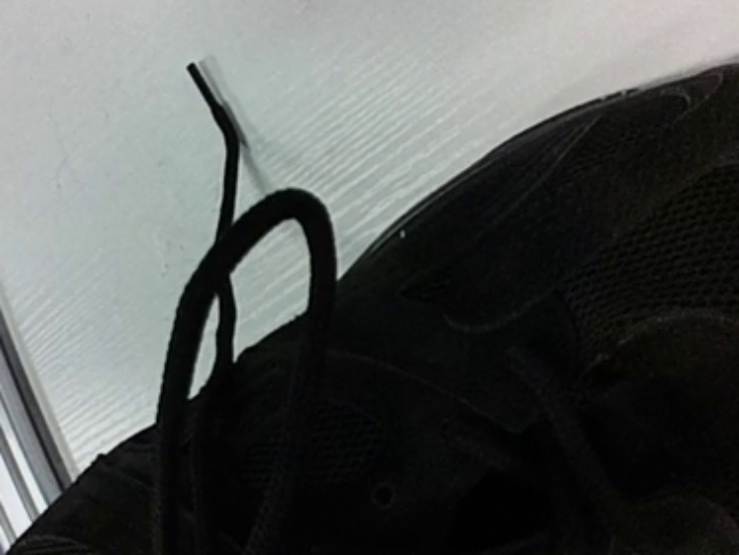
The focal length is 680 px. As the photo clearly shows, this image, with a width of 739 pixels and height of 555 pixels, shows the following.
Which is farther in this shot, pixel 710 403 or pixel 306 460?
pixel 306 460

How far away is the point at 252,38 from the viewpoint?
0.654ft

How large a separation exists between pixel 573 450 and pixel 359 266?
65 mm

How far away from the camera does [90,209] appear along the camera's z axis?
9.41 inches

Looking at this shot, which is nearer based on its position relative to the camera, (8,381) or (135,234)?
(135,234)

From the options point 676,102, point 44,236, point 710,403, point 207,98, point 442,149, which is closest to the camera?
point 710,403

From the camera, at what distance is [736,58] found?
142 millimetres

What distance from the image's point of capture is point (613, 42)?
0.154 metres

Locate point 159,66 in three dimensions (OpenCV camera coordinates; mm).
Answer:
(-71, -72, 217)

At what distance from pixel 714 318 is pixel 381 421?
0.183ft

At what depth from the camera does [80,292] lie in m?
0.247

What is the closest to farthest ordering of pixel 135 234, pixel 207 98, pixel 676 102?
pixel 676 102 → pixel 207 98 → pixel 135 234

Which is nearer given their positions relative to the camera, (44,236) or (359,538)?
(359,538)

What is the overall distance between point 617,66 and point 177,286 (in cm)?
15.3

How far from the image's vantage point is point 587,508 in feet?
0.312

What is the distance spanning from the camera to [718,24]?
0.467 feet

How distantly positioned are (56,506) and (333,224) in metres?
0.107

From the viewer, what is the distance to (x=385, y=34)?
18.0 centimetres

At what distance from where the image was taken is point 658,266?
0.319ft

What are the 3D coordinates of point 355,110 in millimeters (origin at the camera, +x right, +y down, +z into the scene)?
(-4, -47, 187)

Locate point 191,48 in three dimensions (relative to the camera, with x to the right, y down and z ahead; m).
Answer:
(-0.058, -0.075, 0.211)

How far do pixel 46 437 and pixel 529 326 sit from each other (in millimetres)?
240

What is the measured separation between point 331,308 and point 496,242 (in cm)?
3.6
